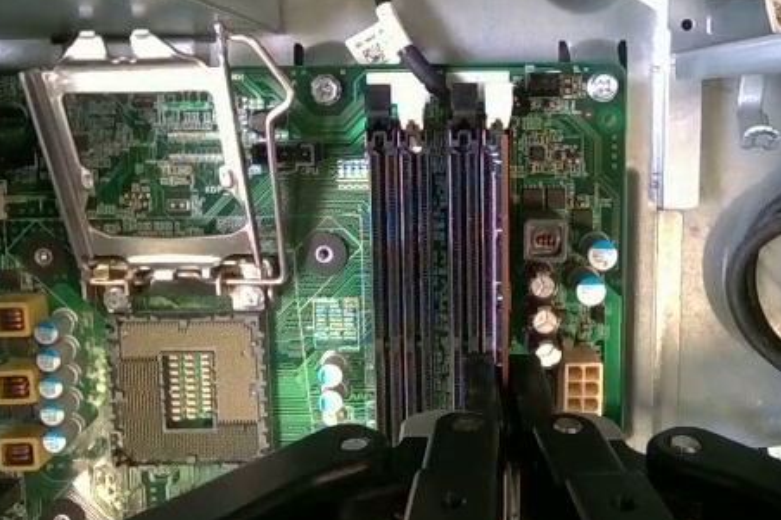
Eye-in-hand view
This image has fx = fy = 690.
<question>A vertical partition drawn in the image halfway between the open processor socket and the ram splits the picture in two. Which part holds the open processor socket: left or right?</question>
<answer>left</answer>
<question>Once the image is turned upside down by a half-turn rotation, is the ram on the right or left of the open processor socket?</question>
<answer>left</answer>
